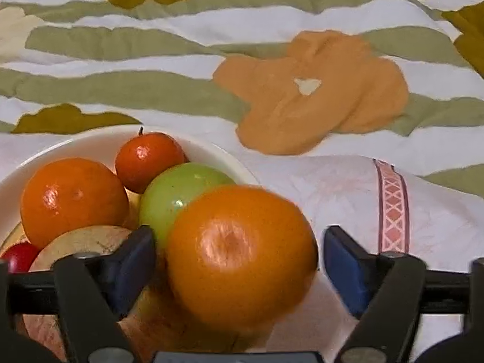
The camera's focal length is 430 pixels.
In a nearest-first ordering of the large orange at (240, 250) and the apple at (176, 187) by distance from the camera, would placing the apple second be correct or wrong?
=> correct
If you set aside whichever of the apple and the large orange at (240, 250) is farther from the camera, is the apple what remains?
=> no
